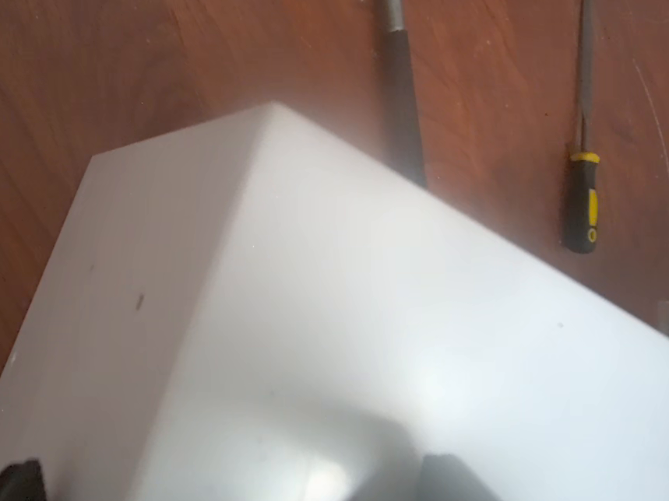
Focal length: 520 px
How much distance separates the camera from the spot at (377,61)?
27.2 cm

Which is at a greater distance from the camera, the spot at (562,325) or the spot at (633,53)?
The spot at (633,53)

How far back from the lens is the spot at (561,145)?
36.2 cm

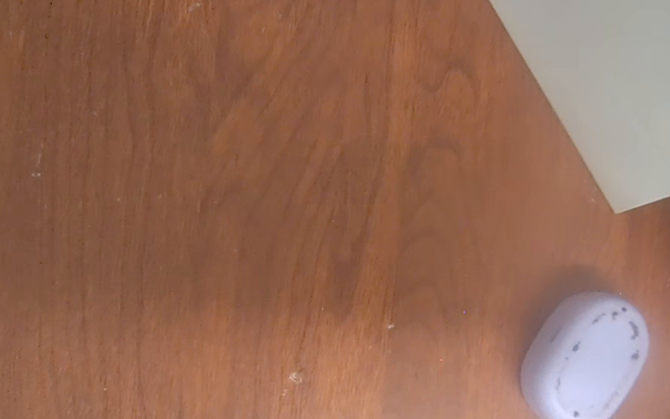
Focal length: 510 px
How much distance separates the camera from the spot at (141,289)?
22.5 cm

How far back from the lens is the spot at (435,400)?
21.2 cm

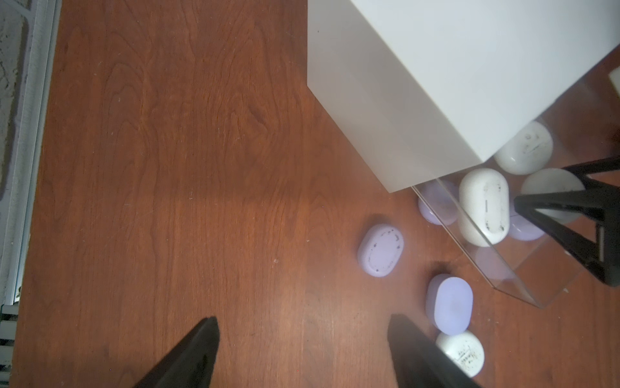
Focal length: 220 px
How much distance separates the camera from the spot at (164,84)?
28.1 cm

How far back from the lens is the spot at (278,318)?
26.2 cm

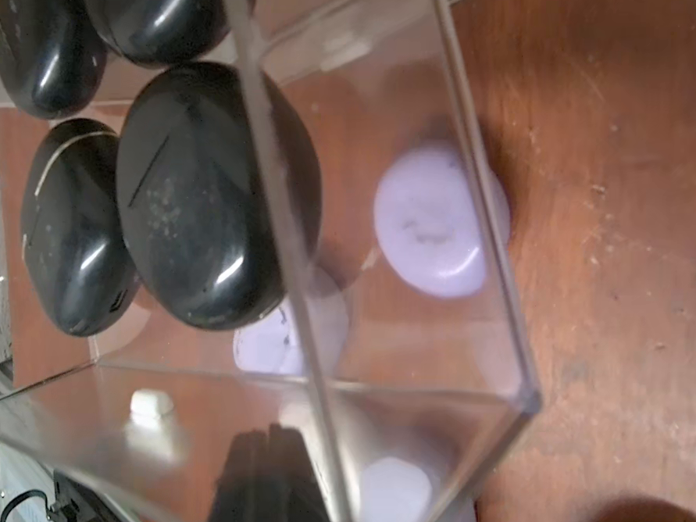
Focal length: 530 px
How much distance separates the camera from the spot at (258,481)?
8.6 cm

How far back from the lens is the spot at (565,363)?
18.3 cm

